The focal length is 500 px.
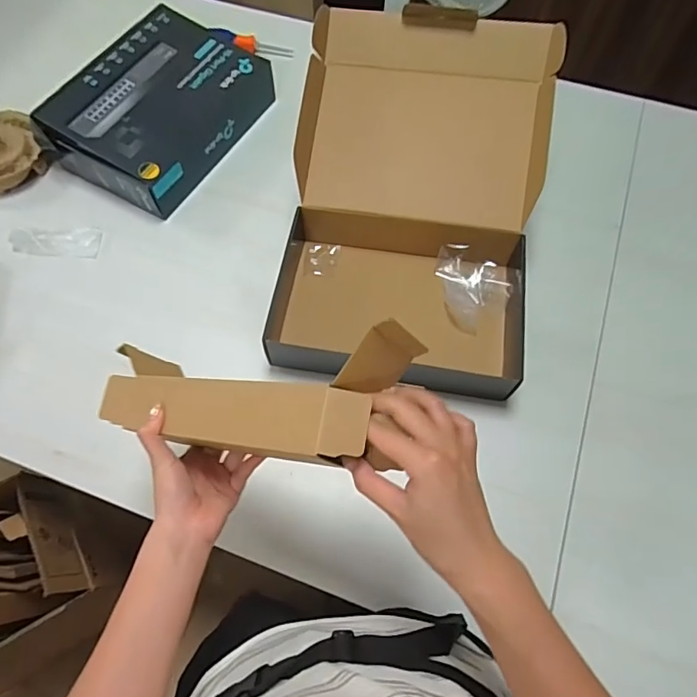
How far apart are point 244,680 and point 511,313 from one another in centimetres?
57.3

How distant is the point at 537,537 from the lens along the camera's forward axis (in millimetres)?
643

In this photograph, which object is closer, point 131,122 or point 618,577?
point 618,577

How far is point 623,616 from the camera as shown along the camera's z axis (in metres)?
0.589

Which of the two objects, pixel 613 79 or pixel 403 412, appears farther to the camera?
pixel 613 79

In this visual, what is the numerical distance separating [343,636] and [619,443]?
45.4 centimetres

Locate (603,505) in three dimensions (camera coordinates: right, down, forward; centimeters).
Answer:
(32.2, 19.8, 63.0)

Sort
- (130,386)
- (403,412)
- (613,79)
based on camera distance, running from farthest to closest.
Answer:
1. (613,79)
2. (130,386)
3. (403,412)

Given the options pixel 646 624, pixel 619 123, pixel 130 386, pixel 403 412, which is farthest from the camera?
pixel 619 123

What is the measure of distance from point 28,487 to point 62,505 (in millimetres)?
72

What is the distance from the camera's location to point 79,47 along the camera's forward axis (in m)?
1.106

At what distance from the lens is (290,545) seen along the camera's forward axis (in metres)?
0.629

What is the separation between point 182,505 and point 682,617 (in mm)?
586

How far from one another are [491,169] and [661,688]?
0.693 m

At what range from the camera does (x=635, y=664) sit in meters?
0.573

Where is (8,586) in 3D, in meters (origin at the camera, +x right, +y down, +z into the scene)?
(-0.568, 0.398, 0.816)

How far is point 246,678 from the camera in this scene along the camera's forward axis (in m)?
0.395

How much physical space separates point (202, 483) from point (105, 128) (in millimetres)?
646

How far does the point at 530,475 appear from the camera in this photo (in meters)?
0.679

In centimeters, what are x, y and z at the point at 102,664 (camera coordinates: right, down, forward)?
(-17.4, 22.4, 34.6)

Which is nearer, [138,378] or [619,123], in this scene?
[138,378]

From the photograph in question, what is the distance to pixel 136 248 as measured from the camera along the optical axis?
842 millimetres

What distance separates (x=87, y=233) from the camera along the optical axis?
0.826m
